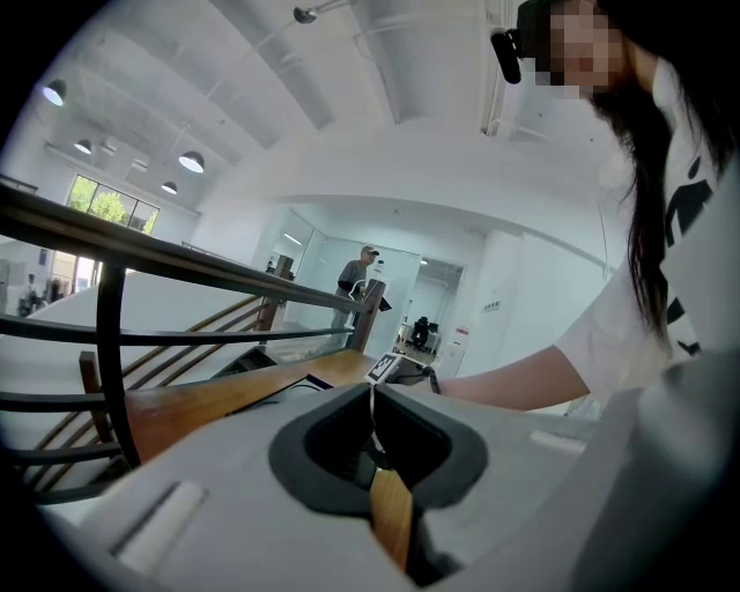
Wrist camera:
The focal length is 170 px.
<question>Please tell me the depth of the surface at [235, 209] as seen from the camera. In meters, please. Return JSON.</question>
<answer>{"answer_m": 2.813}</answer>
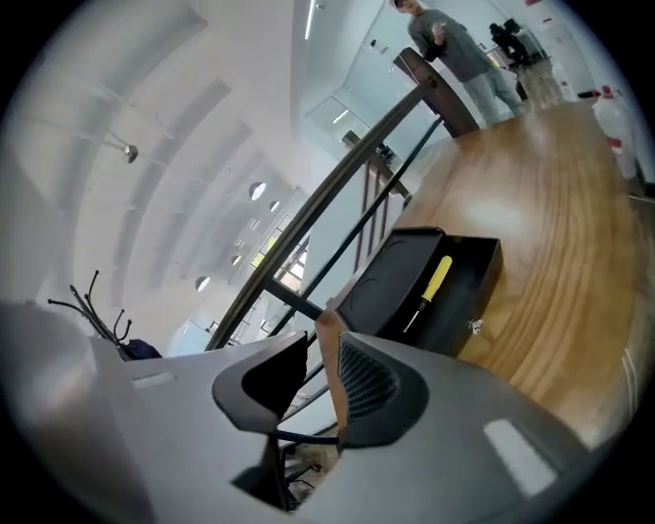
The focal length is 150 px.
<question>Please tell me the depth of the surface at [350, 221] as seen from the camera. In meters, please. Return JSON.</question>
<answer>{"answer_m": 2.086}</answer>
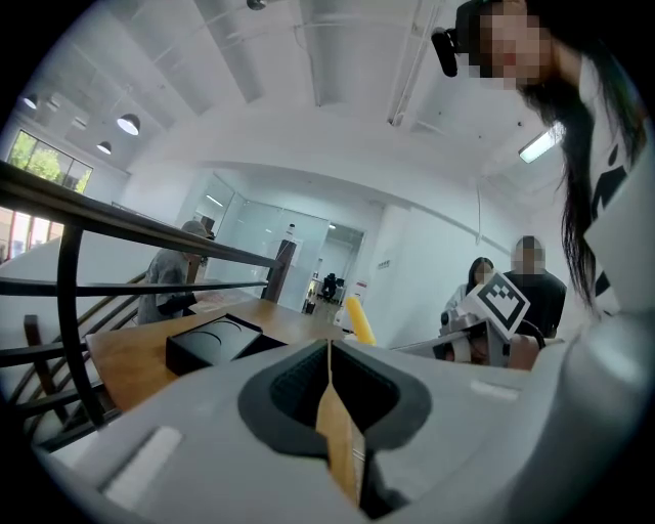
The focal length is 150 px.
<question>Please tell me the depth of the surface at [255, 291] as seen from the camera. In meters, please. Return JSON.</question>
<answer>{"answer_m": 3.230}</answer>
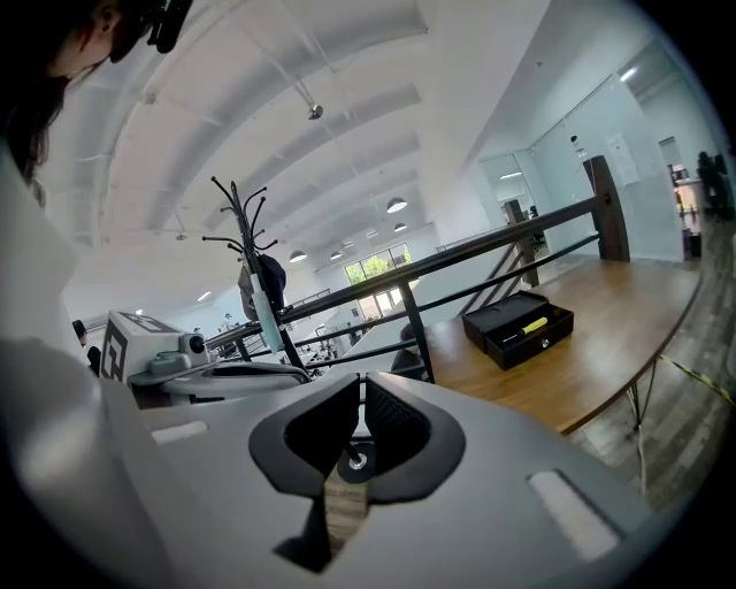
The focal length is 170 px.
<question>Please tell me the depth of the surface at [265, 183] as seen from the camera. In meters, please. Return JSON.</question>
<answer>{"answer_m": 3.131}</answer>
